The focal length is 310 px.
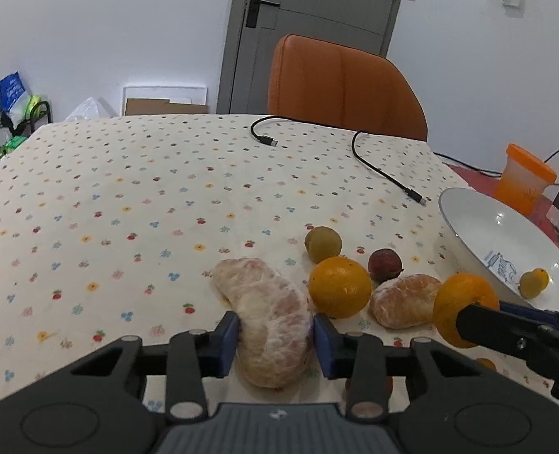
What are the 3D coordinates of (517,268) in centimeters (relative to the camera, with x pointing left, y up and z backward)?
(-26.1, -4.1, -26.1)

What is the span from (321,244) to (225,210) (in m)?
0.087

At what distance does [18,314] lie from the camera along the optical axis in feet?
0.428

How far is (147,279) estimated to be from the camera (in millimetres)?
178

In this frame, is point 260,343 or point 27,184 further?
point 27,184

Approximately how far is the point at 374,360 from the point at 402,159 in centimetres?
41.7

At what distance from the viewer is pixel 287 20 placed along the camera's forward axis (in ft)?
4.288

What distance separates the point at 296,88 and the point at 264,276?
0.467 m

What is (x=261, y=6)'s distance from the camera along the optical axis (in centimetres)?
124.3

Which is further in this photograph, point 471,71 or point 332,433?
point 471,71

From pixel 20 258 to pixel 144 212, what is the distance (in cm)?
10.9

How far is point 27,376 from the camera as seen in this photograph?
0.105 metres

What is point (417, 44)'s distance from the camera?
1.208 m

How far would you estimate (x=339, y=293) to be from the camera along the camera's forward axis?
0.535 feet

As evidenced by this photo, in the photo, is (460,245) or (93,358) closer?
(93,358)

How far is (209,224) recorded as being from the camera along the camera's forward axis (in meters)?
0.234

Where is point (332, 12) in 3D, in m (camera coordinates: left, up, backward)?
(-0.276, 1.126, -1.308)
